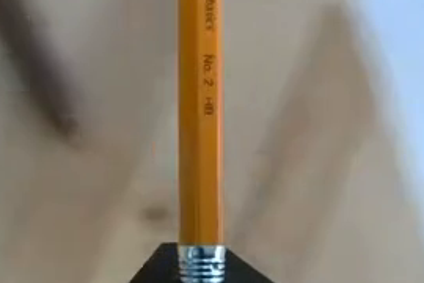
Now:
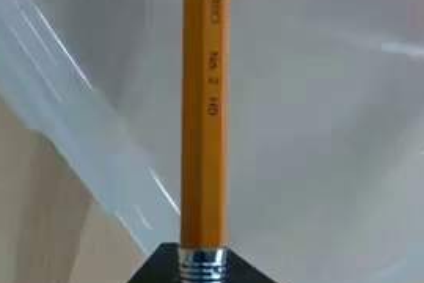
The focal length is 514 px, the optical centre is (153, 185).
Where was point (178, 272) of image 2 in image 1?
on the gripper
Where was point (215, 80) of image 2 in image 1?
moved
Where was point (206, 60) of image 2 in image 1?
moved
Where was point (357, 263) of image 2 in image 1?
out of view
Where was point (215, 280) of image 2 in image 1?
on the gripper
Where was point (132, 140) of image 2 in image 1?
out of view
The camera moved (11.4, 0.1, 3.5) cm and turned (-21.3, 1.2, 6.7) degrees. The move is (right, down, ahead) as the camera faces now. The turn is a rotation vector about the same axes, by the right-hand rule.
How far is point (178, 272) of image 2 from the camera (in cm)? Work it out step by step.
In image 1: it moves with the camera, so can't triangulate
Depth by eye: about 9.0 cm
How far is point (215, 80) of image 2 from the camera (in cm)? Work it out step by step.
In image 1: it moved, so can't triangulate
Depth by eye: about 8.2 cm
